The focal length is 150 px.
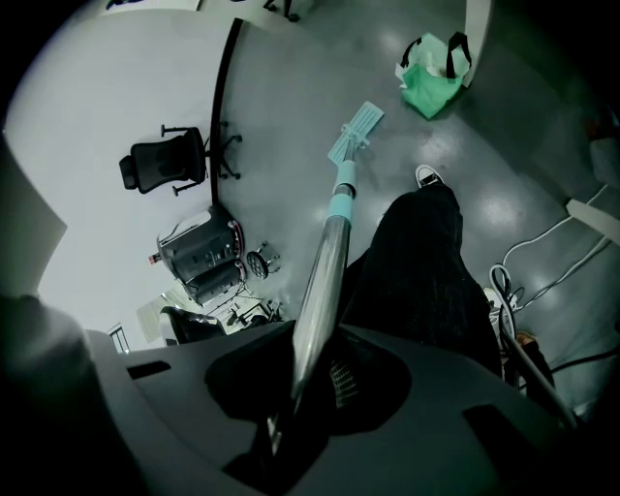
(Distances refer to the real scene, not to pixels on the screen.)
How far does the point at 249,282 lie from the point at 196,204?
63.24 inches

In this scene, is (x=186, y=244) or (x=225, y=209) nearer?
(x=186, y=244)

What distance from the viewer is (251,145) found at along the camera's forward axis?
3.526 feet

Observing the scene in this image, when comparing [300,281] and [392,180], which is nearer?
[392,180]

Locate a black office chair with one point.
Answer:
(165, 161)

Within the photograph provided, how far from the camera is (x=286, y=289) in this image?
1751 millimetres

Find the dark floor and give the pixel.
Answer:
[292, 88]

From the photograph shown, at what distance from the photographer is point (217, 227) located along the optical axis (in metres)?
1.70

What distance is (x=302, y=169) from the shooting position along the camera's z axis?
0.89m

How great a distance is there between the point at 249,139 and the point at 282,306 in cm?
211.1

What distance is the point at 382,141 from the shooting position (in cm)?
54.9

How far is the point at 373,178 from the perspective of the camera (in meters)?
0.66

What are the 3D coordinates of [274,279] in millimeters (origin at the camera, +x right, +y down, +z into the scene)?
(-460, 386, 1839)

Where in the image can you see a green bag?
[430,72]

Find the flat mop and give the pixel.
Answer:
[325,253]

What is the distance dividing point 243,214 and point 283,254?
73.1 cm

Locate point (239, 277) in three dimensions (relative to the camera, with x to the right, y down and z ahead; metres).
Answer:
(-1.285, 0.509, 2.492)

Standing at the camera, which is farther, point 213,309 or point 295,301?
point 213,309

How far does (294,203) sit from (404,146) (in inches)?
31.09

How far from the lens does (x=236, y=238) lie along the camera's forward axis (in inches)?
72.08

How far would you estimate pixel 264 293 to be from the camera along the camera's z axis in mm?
2332
